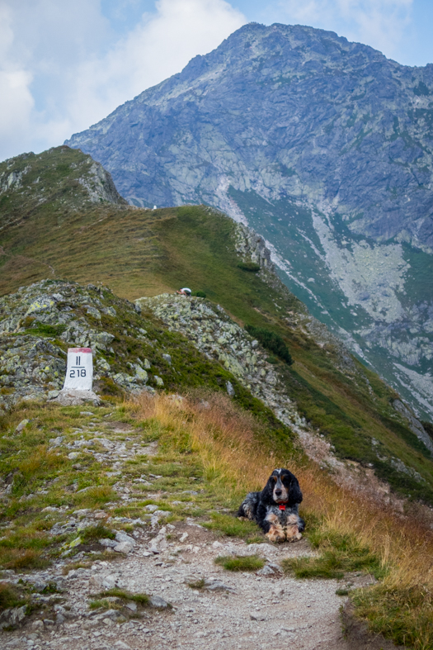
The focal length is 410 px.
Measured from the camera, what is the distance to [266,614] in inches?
178

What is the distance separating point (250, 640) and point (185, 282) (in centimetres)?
5288

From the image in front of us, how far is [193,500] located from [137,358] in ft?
36.4

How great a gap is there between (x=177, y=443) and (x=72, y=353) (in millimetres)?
6354

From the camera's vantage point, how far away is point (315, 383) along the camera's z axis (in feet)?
129

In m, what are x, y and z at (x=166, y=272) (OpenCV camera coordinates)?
(-6.92, -7.26, 56.12)

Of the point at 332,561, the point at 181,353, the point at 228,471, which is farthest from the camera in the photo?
the point at 181,353

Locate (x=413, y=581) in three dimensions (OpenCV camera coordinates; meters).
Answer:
(2.01, 2.61, 4.17)

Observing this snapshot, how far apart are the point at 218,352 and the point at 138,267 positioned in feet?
93.5

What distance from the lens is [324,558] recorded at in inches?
225

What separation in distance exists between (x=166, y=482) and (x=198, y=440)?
2.00 meters

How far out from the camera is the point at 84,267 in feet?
192

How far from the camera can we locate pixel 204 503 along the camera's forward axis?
7.54 metres

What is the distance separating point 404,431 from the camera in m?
45.2

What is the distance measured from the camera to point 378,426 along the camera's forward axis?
133 ft

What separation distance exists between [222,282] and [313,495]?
2081 inches

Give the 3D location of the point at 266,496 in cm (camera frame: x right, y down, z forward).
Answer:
(85, 291, 691)

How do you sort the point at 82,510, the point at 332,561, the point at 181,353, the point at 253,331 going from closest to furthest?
1. the point at 332,561
2. the point at 82,510
3. the point at 181,353
4. the point at 253,331

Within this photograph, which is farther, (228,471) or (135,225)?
(135,225)

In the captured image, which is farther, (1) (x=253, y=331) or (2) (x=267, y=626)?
(1) (x=253, y=331)

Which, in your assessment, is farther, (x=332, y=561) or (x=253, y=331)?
(x=253, y=331)

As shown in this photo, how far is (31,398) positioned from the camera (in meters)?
12.8

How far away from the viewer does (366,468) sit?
29.3 metres
